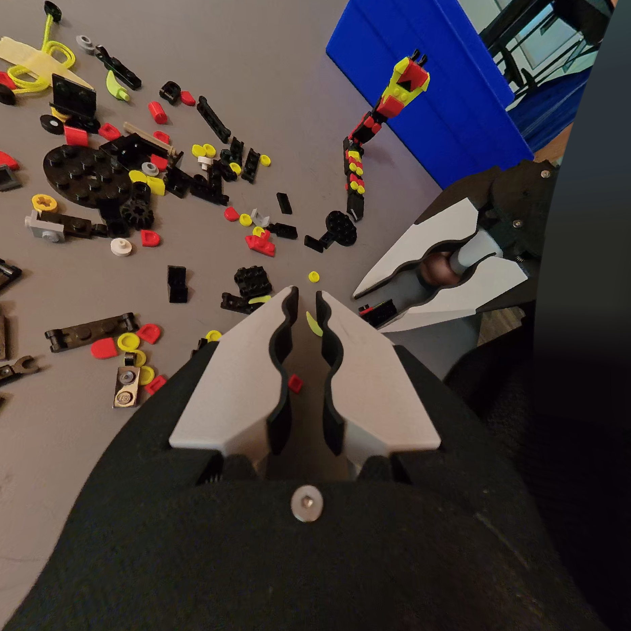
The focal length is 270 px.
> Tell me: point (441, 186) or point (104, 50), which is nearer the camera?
Point (104, 50) is closer.
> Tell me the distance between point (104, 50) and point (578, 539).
approx 36cm
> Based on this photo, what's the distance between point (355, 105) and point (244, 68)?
I get 16cm.
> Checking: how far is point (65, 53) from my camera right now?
Roughly 14cm.
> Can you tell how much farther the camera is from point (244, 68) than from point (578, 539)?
Estimated 8cm.
